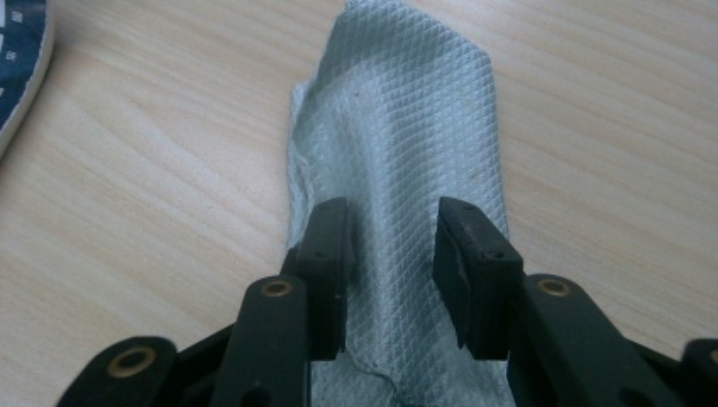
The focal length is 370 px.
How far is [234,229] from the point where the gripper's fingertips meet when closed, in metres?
0.050

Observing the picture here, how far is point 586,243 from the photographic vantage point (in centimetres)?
12.6

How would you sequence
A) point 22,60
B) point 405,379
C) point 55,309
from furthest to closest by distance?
point 22,60 → point 55,309 → point 405,379

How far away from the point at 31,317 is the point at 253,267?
66mm

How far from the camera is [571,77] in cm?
14.8

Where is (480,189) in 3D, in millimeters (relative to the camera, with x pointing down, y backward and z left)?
(-4, -112, -37)

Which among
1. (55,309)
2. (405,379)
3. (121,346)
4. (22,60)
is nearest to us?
(121,346)

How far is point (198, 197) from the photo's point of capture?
0.123 meters

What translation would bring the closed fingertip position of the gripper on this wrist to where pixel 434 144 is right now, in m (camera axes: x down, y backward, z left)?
(-0.025, -0.002, -0.015)

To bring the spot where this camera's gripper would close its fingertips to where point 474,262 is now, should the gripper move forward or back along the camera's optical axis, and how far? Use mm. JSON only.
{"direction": "back", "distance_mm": 41}

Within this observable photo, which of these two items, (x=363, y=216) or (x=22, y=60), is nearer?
(x=363, y=216)

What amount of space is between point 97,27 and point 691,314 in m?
0.239

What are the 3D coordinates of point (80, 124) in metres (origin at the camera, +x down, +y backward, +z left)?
(-0.028, -0.130, 0.099)

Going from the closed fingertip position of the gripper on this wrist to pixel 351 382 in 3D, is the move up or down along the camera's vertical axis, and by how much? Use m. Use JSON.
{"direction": "down", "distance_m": 0.037}

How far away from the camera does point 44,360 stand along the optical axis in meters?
0.106

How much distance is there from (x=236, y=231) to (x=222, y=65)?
6.7cm

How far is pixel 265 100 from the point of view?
137 millimetres

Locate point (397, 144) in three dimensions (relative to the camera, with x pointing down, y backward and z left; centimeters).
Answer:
(-1.7, -10.6, -1.1)

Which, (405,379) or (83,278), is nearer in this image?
(405,379)

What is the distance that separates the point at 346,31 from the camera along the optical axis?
113 millimetres

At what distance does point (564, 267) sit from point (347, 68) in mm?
98

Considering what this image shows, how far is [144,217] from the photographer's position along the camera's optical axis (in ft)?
0.395

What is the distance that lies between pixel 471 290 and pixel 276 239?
68mm

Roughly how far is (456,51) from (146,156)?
11.3 cm

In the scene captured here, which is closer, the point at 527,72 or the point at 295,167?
the point at 295,167

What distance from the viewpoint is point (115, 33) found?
14.4cm

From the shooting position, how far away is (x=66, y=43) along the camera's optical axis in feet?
0.464
